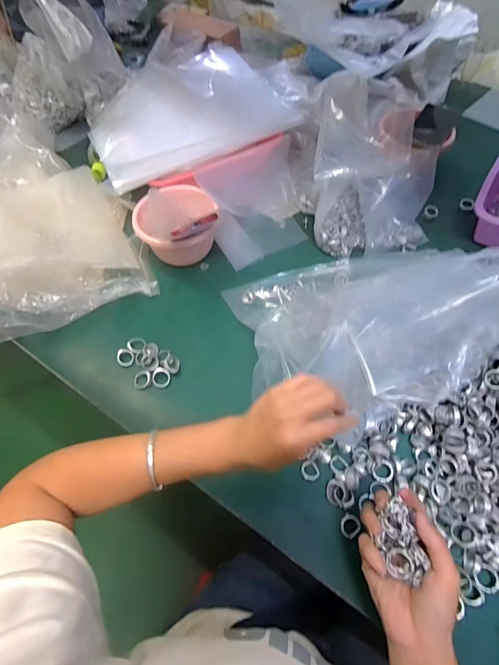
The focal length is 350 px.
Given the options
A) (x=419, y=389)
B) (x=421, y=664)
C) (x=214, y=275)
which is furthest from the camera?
(x=214, y=275)

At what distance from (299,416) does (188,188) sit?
0.474 metres

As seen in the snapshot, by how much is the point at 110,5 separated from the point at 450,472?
60.89 inches

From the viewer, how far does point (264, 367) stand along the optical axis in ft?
1.335

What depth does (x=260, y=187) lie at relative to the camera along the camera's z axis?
0.727 meters

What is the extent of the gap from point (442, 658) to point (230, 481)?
0.261 m

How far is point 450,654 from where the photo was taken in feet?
0.967

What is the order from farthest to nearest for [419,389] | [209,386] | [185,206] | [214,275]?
1. [214,275]
2. [185,206]
3. [209,386]
4. [419,389]

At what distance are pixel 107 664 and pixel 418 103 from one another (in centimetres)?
105.7

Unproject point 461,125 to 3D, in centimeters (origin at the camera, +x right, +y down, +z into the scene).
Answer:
(52.7, -51.6, 88.4)

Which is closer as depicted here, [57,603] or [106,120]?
[57,603]

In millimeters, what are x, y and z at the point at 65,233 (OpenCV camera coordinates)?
(-327, -175, 630)

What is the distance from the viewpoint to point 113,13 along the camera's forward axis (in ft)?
3.718

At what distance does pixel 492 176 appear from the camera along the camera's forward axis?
66.2 cm

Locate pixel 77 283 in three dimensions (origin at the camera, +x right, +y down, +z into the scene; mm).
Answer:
(-300, -85, 621)

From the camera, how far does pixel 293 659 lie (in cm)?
25.4

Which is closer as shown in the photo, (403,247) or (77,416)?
(403,247)

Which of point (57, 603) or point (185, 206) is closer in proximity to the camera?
point (57, 603)

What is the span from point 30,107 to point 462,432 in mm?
1105

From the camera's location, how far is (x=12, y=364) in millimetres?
1175

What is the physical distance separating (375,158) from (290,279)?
252 mm

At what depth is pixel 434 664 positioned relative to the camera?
0.295 metres

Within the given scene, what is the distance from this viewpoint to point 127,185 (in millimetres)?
623
